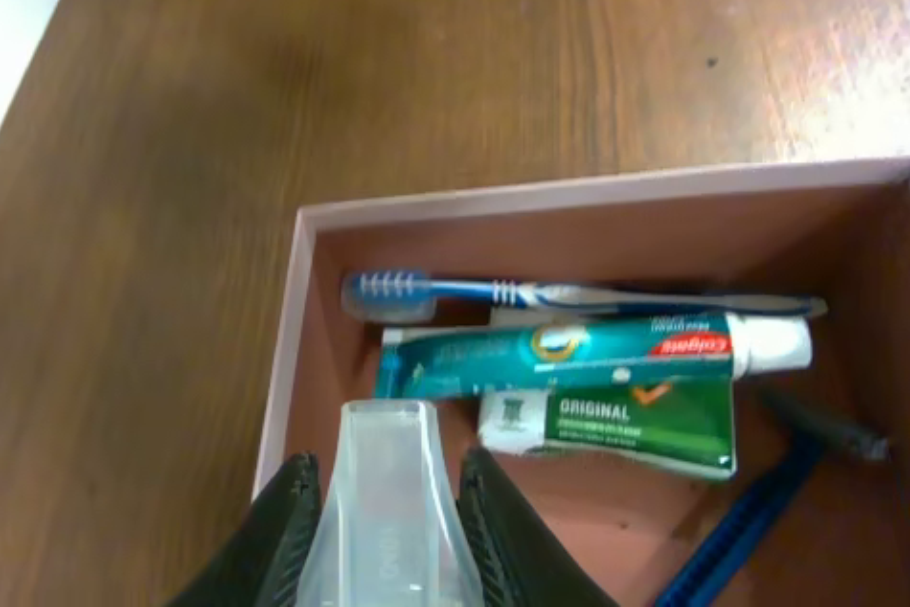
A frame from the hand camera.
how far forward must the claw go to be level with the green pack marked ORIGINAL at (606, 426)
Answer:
Approximately 10.1cm
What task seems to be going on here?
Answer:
Packing or unpacking toiletries
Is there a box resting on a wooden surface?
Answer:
Yes, an open box is resting on a wooden surface.
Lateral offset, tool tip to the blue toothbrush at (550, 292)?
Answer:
Right: 6.2cm
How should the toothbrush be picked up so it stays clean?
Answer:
Grip it by the handle and avoid touching the bristles.
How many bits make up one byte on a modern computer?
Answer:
Eight bits
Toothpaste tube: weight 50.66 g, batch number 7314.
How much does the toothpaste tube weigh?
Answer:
The toothpaste tube weighs 50.66 g.
